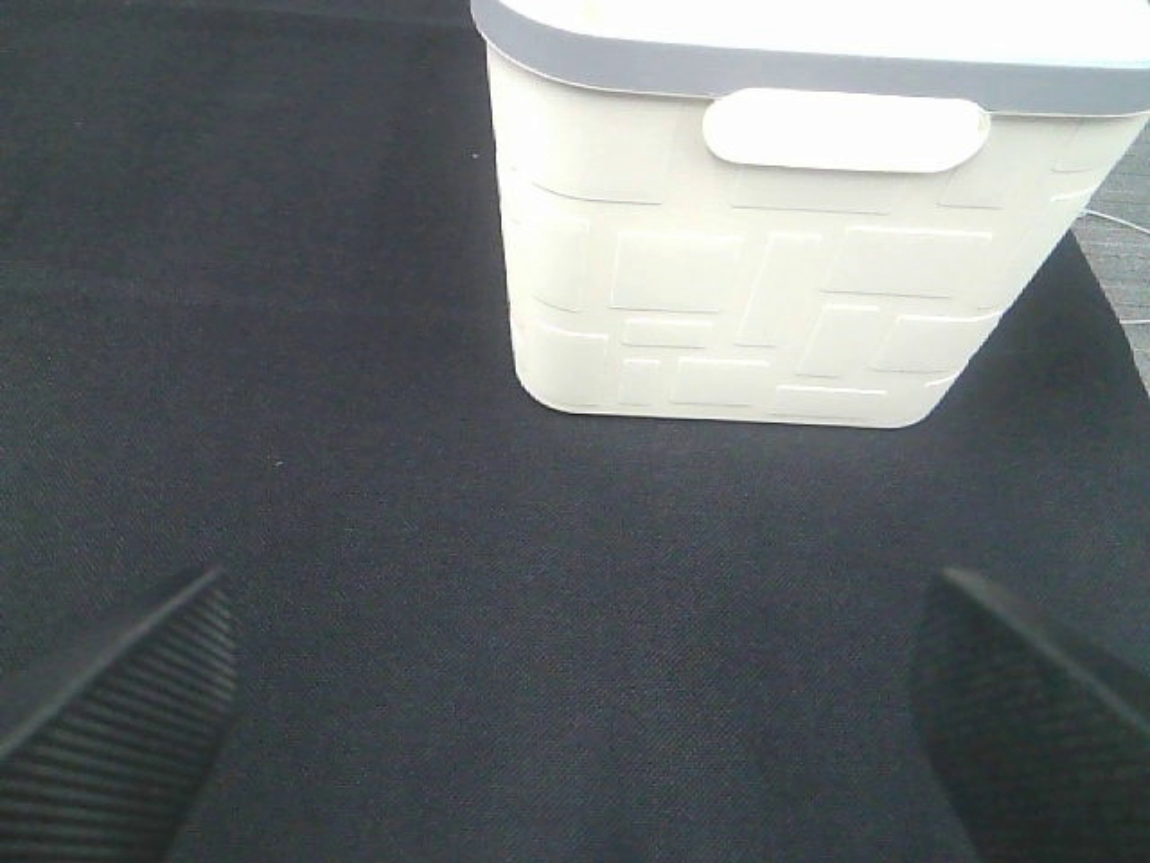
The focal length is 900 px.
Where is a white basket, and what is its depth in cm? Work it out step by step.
Location: (793, 268)
Endpoints: (502, 213), (1079, 213)
Apparent size = 1079 − 502 = 577 px
Physical size ≈ 20.4 cm
Depth = focal length × physical size / apparent size = 900 × 20.4 / 577 = 31.8 cm
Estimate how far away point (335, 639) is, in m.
0.346
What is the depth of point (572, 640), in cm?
35.0
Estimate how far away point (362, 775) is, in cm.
31.6
